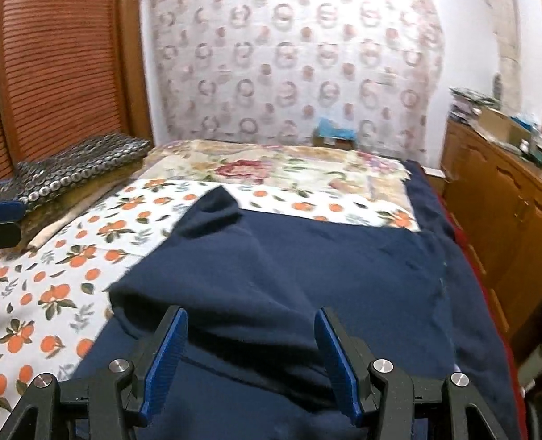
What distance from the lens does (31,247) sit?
296 millimetres

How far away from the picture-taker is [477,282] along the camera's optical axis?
572 mm

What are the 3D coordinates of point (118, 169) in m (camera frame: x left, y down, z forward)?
(0.264, -0.094, 0.429)

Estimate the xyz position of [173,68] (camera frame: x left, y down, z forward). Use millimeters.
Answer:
(767, -1259, 1930)

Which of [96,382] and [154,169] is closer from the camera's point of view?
[96,382]

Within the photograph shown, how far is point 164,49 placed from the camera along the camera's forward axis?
1.846 metres

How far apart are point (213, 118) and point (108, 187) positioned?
1.857 metres

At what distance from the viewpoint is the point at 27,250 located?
0.295m

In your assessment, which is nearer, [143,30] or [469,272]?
[469,272]

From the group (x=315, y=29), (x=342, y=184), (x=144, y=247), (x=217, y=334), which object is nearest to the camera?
(x=217, y=334)

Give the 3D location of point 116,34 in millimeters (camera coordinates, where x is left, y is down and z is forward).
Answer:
(742, -959, 996)

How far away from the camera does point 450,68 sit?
149.9 cm

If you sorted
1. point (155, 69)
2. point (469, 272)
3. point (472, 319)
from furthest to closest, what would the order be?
point (155, 69) → point (469, 272) → point (472, 319)

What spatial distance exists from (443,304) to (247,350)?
0.173 m

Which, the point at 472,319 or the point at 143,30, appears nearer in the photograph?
the point at 472,319

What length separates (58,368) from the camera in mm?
160

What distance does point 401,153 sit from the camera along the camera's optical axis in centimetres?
189.3

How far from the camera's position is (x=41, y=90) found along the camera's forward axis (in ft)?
2.317

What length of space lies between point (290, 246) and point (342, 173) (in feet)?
3.156

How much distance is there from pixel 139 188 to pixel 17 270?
0.250 metres

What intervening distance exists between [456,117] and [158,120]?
2.407 metres

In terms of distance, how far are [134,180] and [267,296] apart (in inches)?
15.62

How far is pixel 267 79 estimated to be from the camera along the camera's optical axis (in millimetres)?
1882
